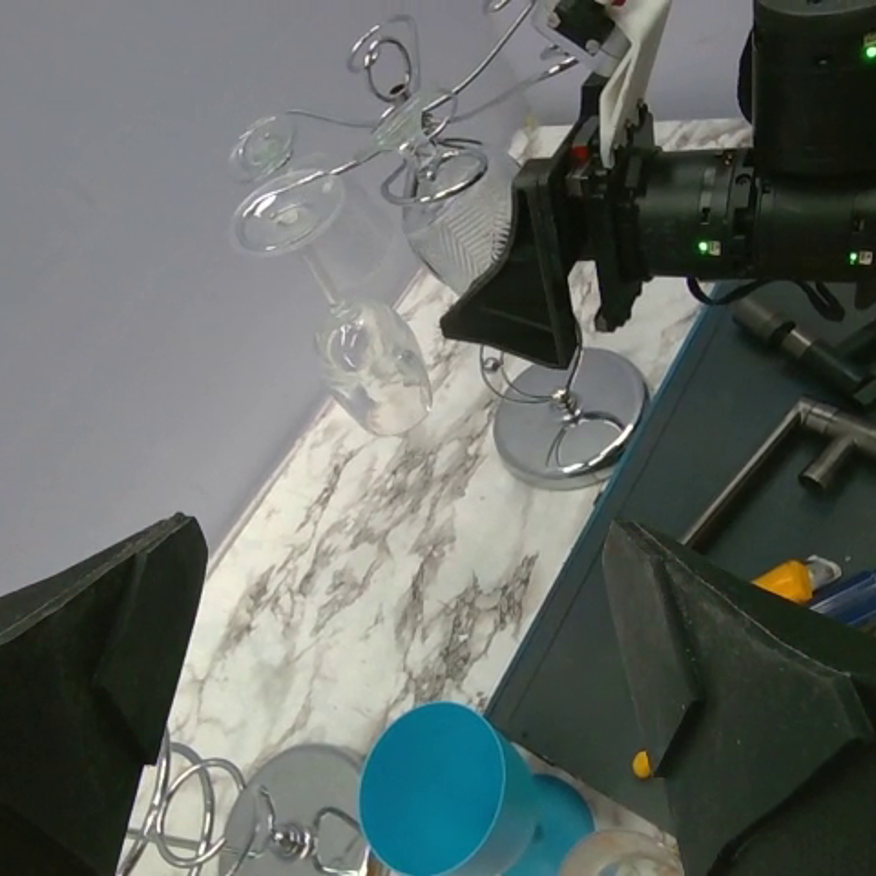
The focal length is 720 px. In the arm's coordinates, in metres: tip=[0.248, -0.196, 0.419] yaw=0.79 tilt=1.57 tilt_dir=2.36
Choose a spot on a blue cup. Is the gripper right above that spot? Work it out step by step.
Blue cup: pixel (455, 803)
Going straight down, the gripper lands at: (712, 862)
Gap right in the image ~ -0.126 m
Gap up in the image ~ 0.026 m
Image right, in the arm's axes = (cos(yaw), sin(yaw)) = (cos(0.79), sin(0.79)) = (0.704, 0.710)
Image up, in the arm's axes = (-sin(yaw), cos(yaw)) = (-0.710, 0.704)
Move = gap right * image right + gap up * image up = -0.126 * (0.704, 0.710) + 0.026 * (-0.710, 0.704) = (-0.107, -0.071) m
Goal = tip + move = (0.248, -0.196) + (-0.107, -0.071) = (0.141, -0.267) m
Length of the move = sqrt((-0.107)**2 + (-0.071)**2) = 0.128 m
Lined up (within 0.02 m)? 0.128 >= 0.02, so no
